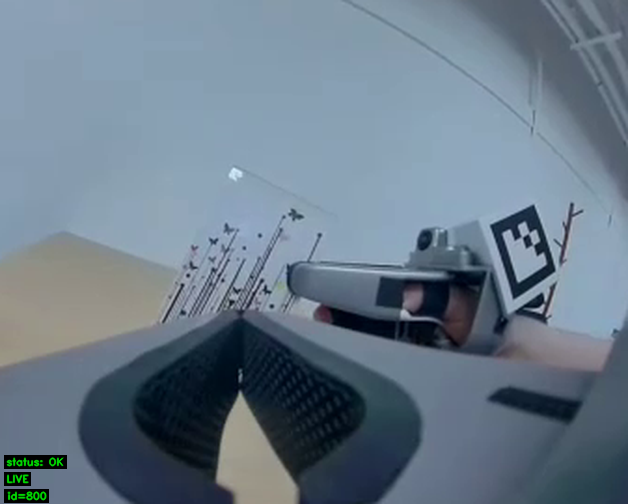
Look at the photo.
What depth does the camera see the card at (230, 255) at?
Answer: 19.4 cm
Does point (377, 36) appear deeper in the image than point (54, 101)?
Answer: yes
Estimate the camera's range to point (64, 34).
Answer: 54.5 cm
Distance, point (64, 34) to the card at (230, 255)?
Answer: 117.3 cm
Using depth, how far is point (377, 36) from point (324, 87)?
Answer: 37.0 cm
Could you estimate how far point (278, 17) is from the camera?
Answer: 84.0 cm
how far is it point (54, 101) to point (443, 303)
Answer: 120.2 cm
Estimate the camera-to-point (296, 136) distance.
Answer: 100.9 cm
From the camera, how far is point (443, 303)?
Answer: 19.5 cm
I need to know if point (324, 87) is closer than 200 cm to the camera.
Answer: yes
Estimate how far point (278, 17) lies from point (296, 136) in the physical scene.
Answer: 49.1 cm
